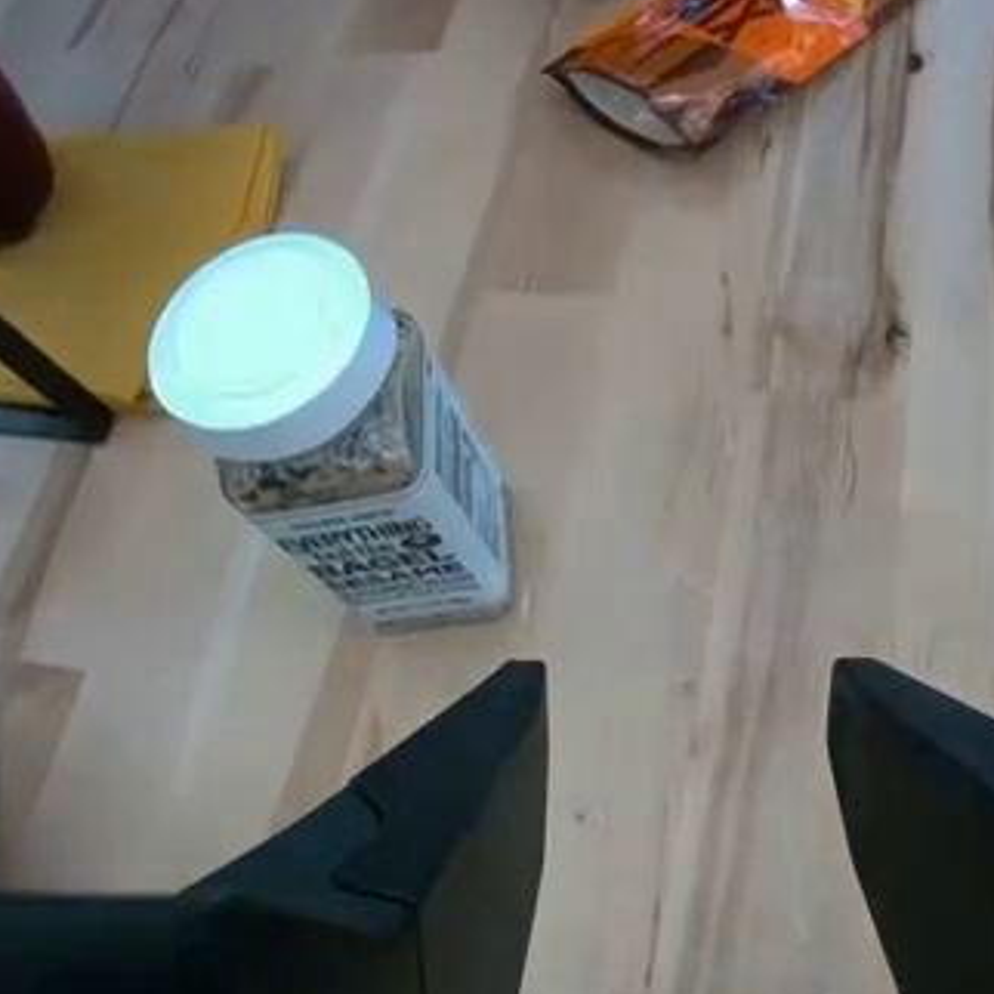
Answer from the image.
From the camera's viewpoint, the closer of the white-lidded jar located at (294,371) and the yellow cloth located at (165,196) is the white-lidded jar.
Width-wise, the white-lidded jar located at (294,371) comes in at 5.1 cm.
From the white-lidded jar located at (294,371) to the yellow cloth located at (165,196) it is 22.3 cm.
